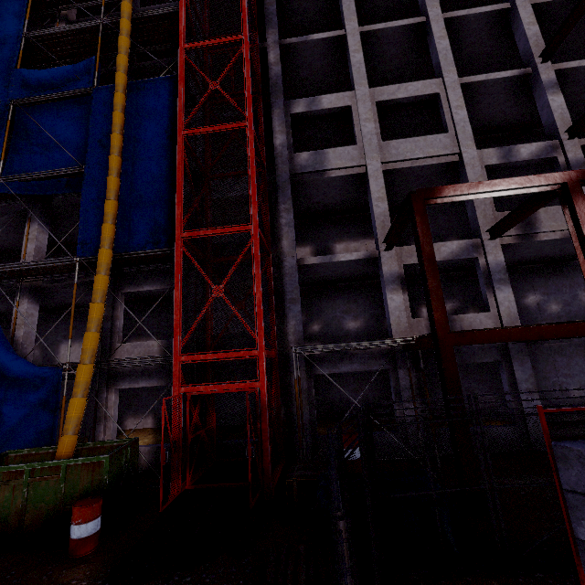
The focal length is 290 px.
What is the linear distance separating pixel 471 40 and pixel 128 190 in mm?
19072

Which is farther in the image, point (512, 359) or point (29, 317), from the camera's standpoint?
point (29, 317)

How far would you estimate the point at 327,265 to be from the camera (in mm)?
12719

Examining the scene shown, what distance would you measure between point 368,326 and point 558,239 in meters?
8.53

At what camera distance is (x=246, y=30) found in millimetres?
11359

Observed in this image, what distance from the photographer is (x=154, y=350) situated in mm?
12000

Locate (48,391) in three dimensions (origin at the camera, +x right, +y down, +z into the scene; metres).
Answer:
(-8.33, 3.39, 10.01)

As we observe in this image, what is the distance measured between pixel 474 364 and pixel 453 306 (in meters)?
2.96

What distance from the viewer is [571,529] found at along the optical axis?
3490mm

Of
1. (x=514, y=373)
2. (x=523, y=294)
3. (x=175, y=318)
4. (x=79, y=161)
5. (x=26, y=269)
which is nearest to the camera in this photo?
(x=175, y=318)

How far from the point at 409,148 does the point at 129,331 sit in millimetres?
17092

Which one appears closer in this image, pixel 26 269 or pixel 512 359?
pixel 512 359

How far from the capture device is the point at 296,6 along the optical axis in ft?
55.7

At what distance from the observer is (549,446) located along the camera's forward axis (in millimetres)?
3699

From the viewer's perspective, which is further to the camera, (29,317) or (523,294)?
(523,294)

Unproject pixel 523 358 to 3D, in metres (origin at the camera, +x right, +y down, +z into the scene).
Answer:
(8.24, 2.37, 10.45)

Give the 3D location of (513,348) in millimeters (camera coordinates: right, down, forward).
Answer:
(7965, 2028, 10555)

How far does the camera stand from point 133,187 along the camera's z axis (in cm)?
1158

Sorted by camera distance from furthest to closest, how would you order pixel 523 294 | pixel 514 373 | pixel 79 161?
pixel 523 294 > pixel 79 161 > pixel 514 373

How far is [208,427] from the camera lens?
10.0m

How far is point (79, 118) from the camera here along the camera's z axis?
13.2 m

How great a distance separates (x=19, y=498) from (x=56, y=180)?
12.0 meters

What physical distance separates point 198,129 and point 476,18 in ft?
50.4
